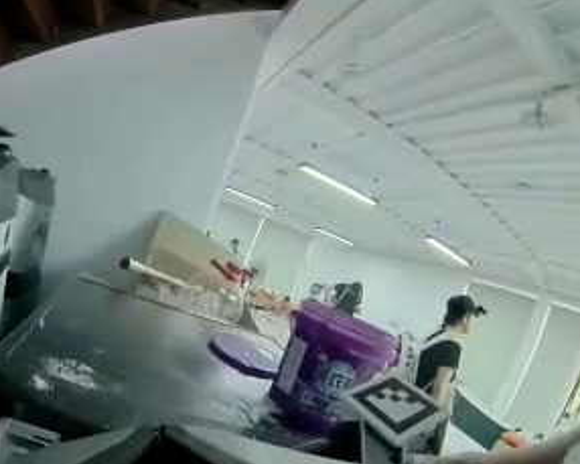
For the log: distance between the tub at (339, 361) and pixel (428, 159)? A rough figure will do.
Approx. 341cm.
Compare the depth of the tub at (339, 361) and pixel (15, 286). Which is farther?
Pixel (15, 286).
Between pixel (23, 161) and pixel (232, 302), how far is it? A rough figure will do.
Approx. 129cm.
For this image, determine the depth of pixel (388, 120). A rough figure will do.
Approx. 300cm.
Let me know the depth of pixel (428, 159). A rough figure will do.
Approx. 340cm.
How far off is pixel (23, 161) from whoever took this picture? A rough figure will do.
Approx. 116cm.
Calculate the distance from pixel (388, 120) to pixel (293, 388). A rough figure will do.
Approx. 299cm.
